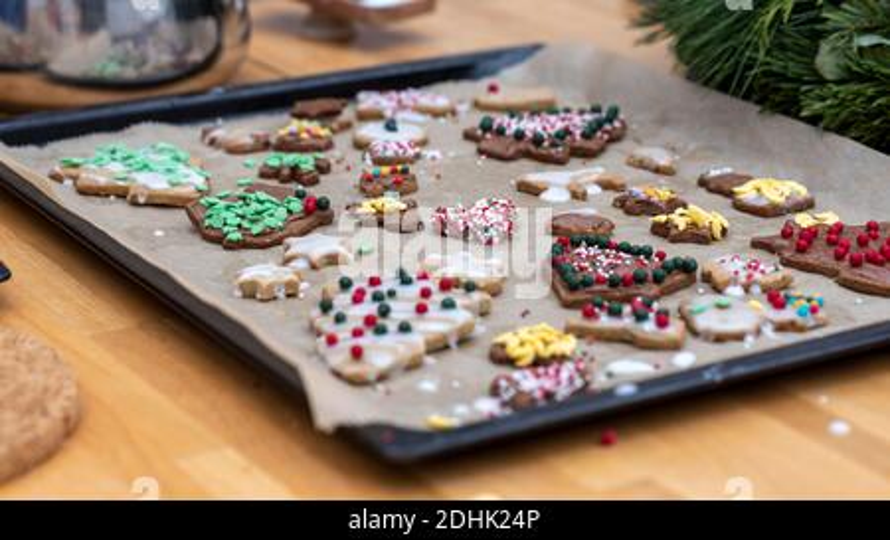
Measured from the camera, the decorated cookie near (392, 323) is 113.5 centimeters away.
